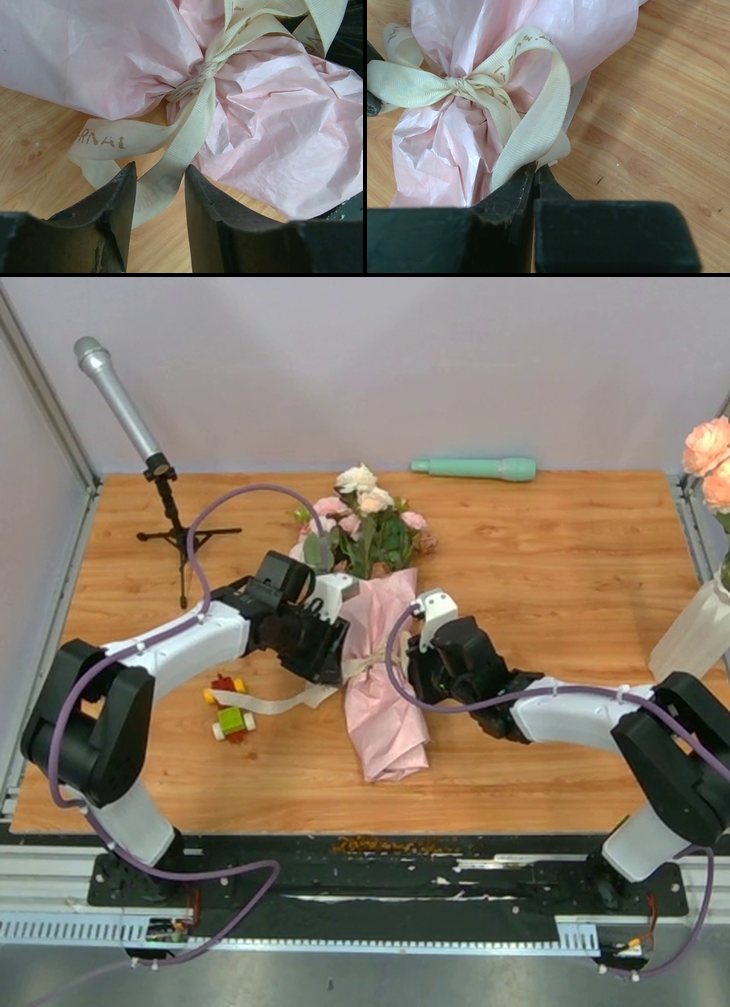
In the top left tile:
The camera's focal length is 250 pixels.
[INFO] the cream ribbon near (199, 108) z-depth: 4.9 inches
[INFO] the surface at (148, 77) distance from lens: 5.0 inches
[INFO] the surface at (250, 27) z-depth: 4.8 inches
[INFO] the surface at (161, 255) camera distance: 9.0 inches
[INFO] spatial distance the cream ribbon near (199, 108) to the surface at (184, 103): 0.6 inches
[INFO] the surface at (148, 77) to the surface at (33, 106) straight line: 3.2 inches
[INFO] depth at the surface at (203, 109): 4.9 inches
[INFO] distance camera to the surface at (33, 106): 5.9 inches
